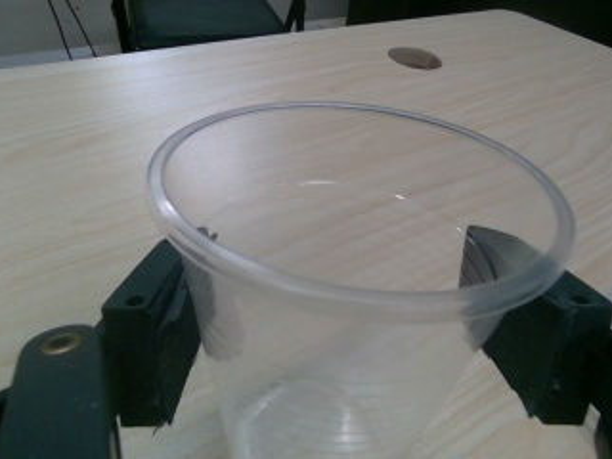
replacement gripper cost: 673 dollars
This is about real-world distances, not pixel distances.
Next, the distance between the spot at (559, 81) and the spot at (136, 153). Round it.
36 cm
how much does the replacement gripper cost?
the replacement gripper costs 673 dollars.
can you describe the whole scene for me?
a dark gripper has its two jaws on either side of an empty, see-through plastic cup. below it is a pale wood-grain table with a round hole near the far side. part of a dark chair or seat is visible in the background.
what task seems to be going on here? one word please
grasping
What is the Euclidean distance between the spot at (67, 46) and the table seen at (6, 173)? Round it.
125 cm
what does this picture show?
a clear plastic cup sits between two dark gripper jaws above a light wood-grain table.
